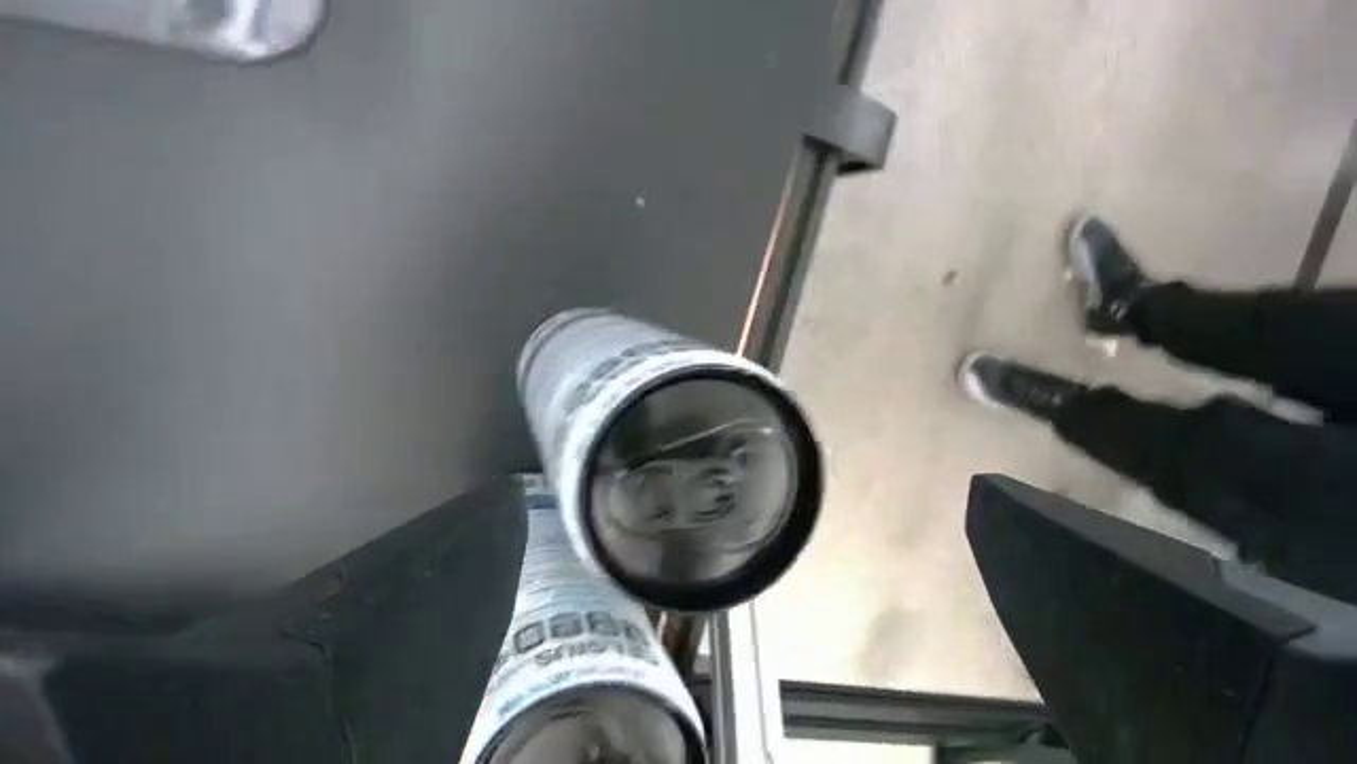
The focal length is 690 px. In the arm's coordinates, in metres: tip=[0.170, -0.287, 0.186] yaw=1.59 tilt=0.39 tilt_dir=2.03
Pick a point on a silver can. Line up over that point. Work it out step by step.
Silver can: at (671, 431)
Going straight down, the gripper lands at: (658, 439)
Error right in the picture ≈ 0.003 m
Error up in the picture ≈ 0.002 m
Picture right, in the arm's axes = (cos(yaw), sin(yaw)) = (cos(1.59), sin(1.59)) = (-0.019, 1.000)
Picture up, in the arm's axes = (-sin(yaw), cos(yaw)) = (-1.000, -0.019)
Move = error right × picture right + error up × picture up = 0.003 × (-0.019, 1.000) + 0.002 × (-1.000, -0.019) = (-0.002, 0.003) m
Target = tip + move = (0.170, -0.287) + (-0.002, 0.003) = (0.168, -0.284) m
Distance to move = √((-0.002)² + 0.003²) = 0.004 m
Lined up before moving (within 0.02 m)? 0.004 < 0.02, so yes
